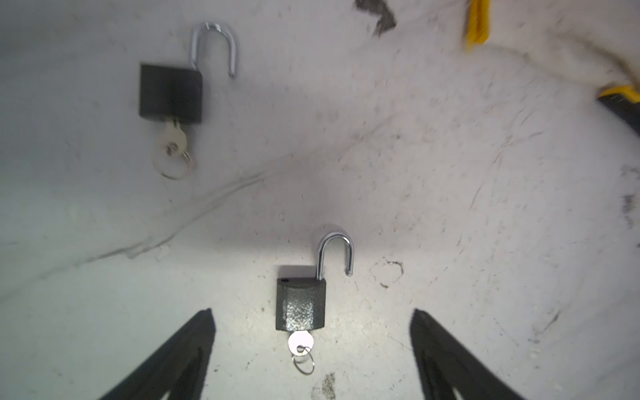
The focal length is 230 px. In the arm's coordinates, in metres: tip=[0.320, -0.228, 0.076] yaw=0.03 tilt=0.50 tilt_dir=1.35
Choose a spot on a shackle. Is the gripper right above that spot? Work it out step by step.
Shackle: at (334, 235)
Spot straight below the gripper: (301, 281)
Error right in the picture ≈ 0.023 m
Error up in the picture ≈ 0.027 m
Picture right, in the arm's axes = (cos(yaw), sin(yaw)) = (cos(0.03), sin(0.03)) = (1.000, 0.030)
Picture up, in the arm's axes = (-sin(yaw), cos(yaw)) = (-0.030, 1.000)
Move = error right * picture right + error up * picture up = 0.023 * (1.000, 0.030) + 0.027 * (-0.030, 1.000) = (0.022, 0.028) m
Target = tip + move = (0.320, -0.228) + (0.022, 0.028) = (0.342, -0.200) m
Distance to move = sqrt(0.022^2 + 0.028^2) = 0.036 m
Lined up (within 0.02 m)? 0.036 >= 0.02, so no
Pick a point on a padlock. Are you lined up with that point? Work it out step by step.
Padlock: at (301, 293)
Spot straight below the gripper: (301, 281)
Error right in the picture ≈ 0.000 m
Error up in the picture ≈ -0.007 m
Picture right, in the arm's axes = (cos(yaw), sin(yaw)) = (cos(0.03), sin(0.03)) = (1.000, 0.030)
Picture up, in the arm's axes = (-sin(yaw), cos(yaw)) = (-0.030, 1.000)
Move = error right * picture right + error up * picture up = 0.000 * (1.000, 0.030) + (-0.007) * (-0.030, 1.000) = (0.000, -0.007) m
Target = tip + move = (0.320, -0.228) + (0.000, -0.007) = (0.320, -0.235) m
Distance to move = sqrt(0.000^2 + (-0.007)^2) = 0.007 m
Lined up (within 0.02 m)? 0.007 < 0.02, so yes
